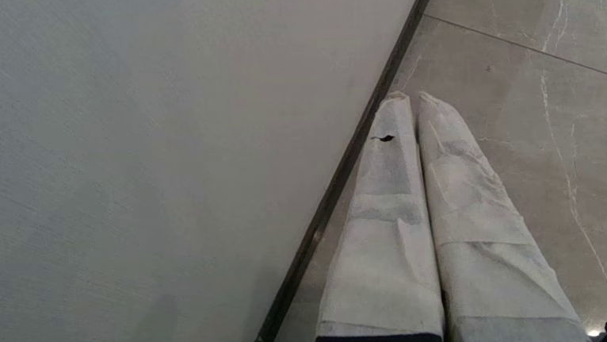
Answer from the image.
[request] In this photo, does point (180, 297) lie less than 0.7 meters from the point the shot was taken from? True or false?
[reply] True
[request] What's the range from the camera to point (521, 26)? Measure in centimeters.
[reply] 84
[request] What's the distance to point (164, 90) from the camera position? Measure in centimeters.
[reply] 32
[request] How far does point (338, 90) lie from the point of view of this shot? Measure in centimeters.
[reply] 62
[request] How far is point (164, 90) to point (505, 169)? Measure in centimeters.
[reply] 58
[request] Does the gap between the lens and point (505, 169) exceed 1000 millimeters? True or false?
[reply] False
